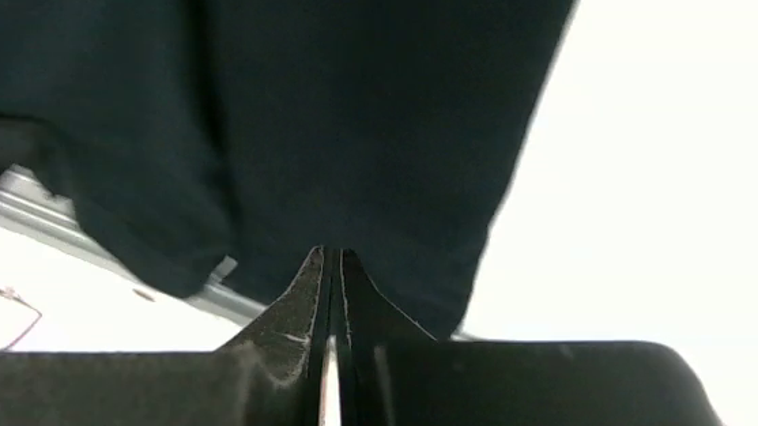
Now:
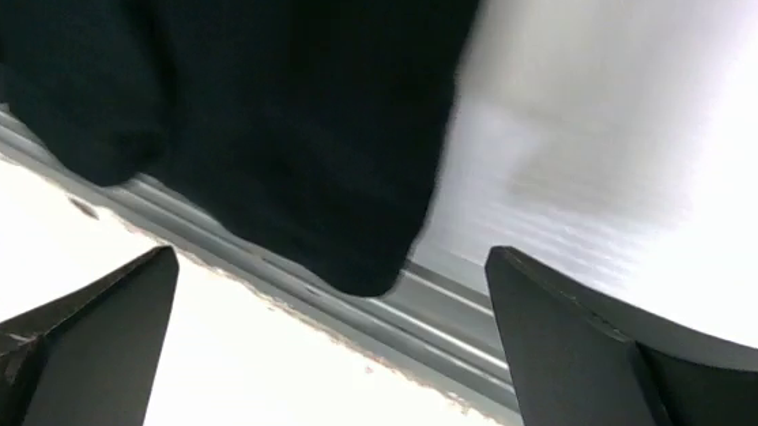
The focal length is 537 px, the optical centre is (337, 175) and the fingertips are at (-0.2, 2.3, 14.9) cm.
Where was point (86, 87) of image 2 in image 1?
[162, 220]
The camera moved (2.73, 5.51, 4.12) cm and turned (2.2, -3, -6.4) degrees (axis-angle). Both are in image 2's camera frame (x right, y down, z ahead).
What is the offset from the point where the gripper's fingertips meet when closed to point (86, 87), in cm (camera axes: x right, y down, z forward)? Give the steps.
Same point in image 1: (162, 220)
Lens distortion: small
With the camera's turn undone = (162, 220) rotated by (-2.2, 3, 6.4) degrees = (187, 222)
Shift in y = 222 − 87 = 135 px
Pixels from centre = 222 − 175 = 47 px
Depth = (focal length × move down − pixels from centre × move ahead) / shift = (537 × 5.51 − 47 × 4.12) / 135 = (2958.87 − 193.64) / 135 = 2765.23 / 135 = 20.5 cm
Right of the camera = (x − centre x) × depth / focal length = (86 − 337) × 20.5 / 537 = -9.6 cm
Down from the camera = (y − centre y) × depth / focal length = (87 − 175) × 20.5 / 537 = -3.4 cm
Offset = (right, down, depth) − fingertips = (-9.6, -3.4, 20.5) − (-0.2, 2.3, 14.9) = (-9.4, -5.7, 5.6) cm
Would the fingertips close on that exact spot? no
